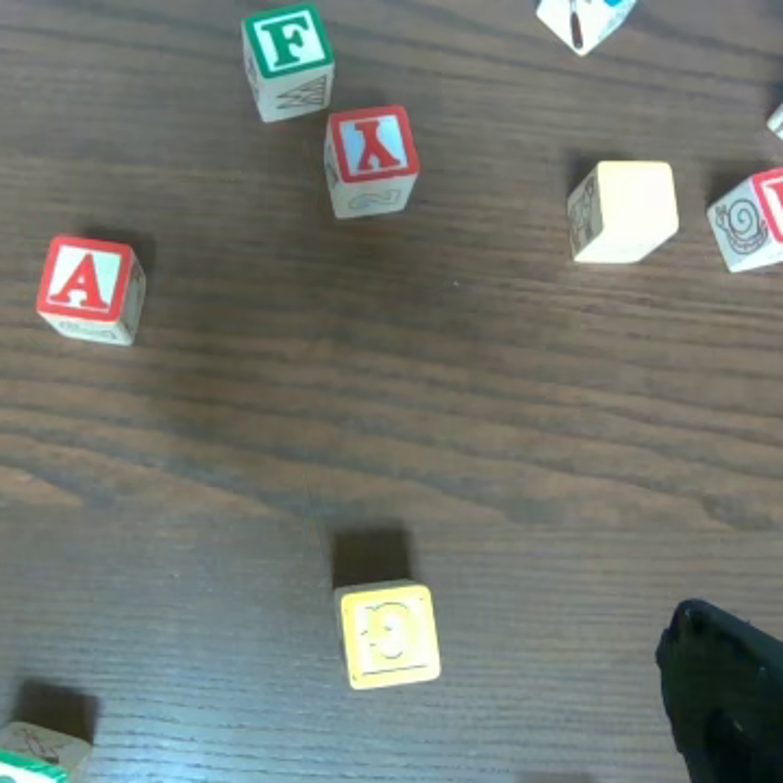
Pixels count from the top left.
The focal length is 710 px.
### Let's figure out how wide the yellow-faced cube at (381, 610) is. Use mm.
30 millimeters

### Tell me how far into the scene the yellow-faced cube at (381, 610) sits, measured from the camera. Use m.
0.232 meters

